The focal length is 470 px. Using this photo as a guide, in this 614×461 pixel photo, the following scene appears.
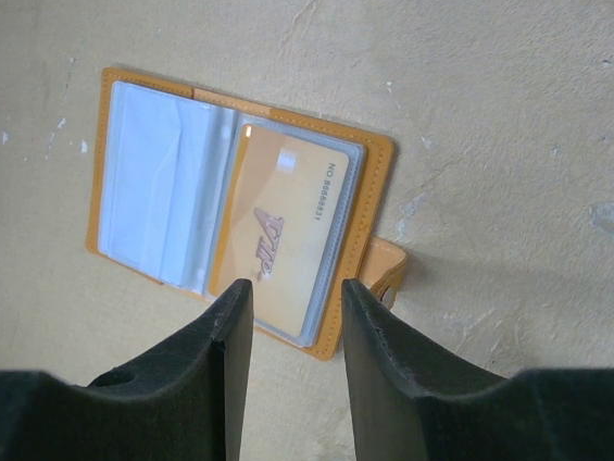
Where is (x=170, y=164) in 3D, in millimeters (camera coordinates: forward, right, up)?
(235, -68, 33)

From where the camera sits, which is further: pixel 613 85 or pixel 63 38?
pixel 63 38

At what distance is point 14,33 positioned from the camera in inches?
10.88

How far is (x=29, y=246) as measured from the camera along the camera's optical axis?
0.301m

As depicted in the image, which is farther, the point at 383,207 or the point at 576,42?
the point at 383,207

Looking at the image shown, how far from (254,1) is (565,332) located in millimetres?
187

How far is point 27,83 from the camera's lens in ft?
0.913

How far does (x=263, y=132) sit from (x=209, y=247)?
0.208 ft

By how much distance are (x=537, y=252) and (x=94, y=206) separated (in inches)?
8.98

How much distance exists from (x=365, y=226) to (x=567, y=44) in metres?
0.098

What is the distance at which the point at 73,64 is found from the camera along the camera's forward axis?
0.260 metres

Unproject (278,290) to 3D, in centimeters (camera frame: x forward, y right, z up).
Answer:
(22.3, -1.3, -2.9)

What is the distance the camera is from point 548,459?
0.032 m

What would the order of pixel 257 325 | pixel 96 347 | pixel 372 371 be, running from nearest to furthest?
pixel 372 371 < pixel 257 325 < pixel 96 347

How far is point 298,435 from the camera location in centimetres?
23.6

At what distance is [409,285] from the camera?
20.0cm

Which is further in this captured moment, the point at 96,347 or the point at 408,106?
the point at 96,347

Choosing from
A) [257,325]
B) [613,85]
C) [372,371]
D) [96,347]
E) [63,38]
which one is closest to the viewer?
[372,371]

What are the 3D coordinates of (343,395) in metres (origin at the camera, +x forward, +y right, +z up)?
(0.222, 0.017, -0.078)

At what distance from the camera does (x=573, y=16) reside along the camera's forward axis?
0.161 meters

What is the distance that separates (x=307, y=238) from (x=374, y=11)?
0.097 m

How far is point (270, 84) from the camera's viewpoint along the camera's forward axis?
0.213 metres

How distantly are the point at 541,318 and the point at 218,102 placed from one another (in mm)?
168
